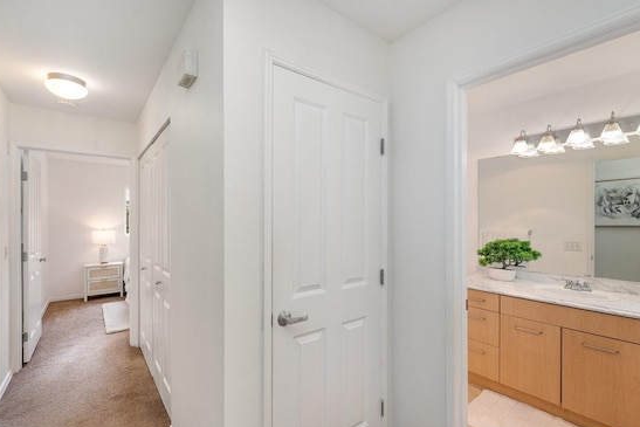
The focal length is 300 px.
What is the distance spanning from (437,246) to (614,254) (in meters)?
1.70

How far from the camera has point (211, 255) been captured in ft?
4.36

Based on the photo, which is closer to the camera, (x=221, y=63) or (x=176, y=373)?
(x=221, y=63)

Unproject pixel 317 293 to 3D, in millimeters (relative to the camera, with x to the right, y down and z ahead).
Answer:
(-11, 406, 1512)

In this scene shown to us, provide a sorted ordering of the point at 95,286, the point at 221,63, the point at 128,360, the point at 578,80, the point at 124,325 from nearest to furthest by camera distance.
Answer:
the point at 221,63 → the point at 578,80 → the point at 128,360 → the point at 124,325 → the point at 95,286

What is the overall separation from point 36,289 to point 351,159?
154 inches

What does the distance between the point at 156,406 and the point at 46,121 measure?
283 centimetres

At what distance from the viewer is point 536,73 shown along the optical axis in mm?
2228

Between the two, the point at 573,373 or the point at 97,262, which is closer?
the point at 573,373

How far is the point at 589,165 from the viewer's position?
94.7 inches

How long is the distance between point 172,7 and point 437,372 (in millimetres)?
2407

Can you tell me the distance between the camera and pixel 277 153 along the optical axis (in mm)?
1383

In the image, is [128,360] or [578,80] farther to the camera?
[128,360]

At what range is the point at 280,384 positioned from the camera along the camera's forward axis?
135 cm

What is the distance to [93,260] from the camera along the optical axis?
218 inches

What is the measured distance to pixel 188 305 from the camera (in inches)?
62.5

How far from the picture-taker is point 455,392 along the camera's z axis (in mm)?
1511

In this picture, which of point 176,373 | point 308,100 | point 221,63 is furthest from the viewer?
point 176,373

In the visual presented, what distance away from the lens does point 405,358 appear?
1.75 m

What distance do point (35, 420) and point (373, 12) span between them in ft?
11.3

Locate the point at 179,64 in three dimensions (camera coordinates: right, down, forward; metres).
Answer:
(-0.72, -0.76, 1.57)

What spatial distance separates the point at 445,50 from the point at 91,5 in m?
1.87

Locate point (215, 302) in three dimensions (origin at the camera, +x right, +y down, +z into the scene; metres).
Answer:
(-0.44, 0.38, 1.28)
